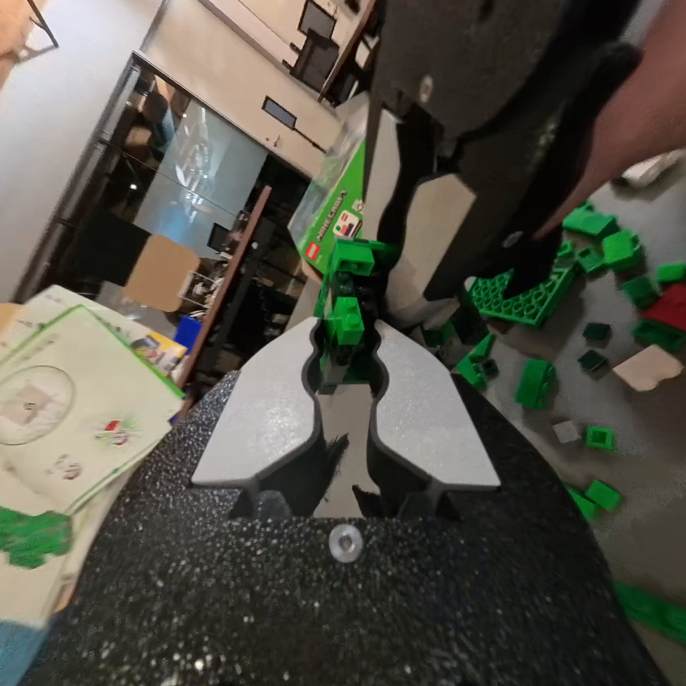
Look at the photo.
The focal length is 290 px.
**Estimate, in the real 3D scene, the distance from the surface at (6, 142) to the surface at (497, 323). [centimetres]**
438.4

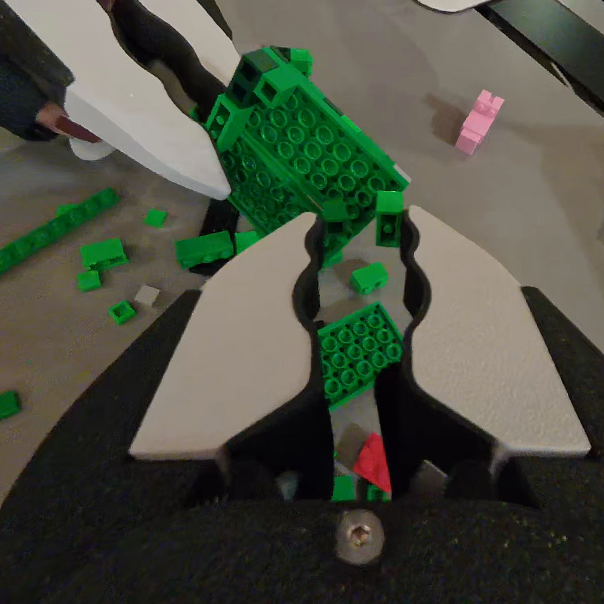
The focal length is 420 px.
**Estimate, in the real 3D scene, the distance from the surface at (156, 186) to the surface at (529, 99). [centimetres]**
27.8

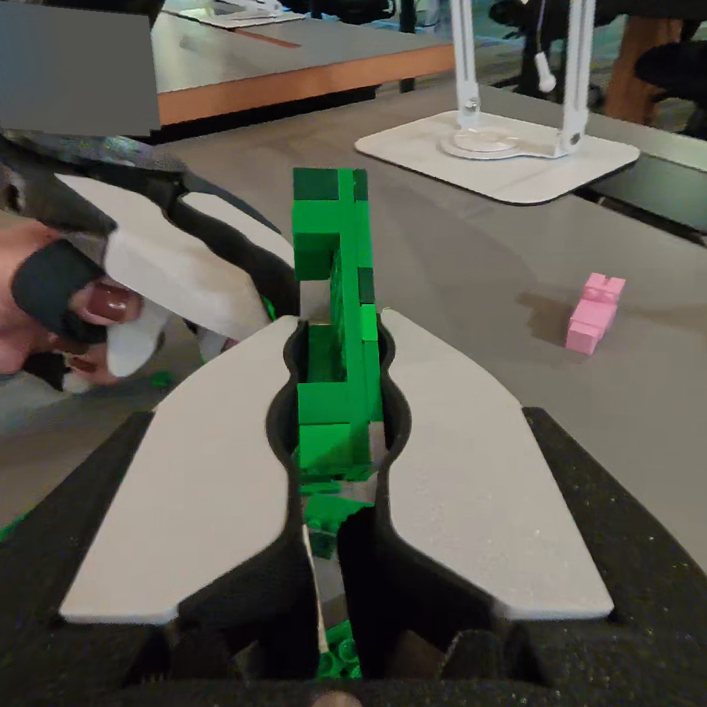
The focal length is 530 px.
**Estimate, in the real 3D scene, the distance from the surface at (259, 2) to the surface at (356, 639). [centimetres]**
117.6

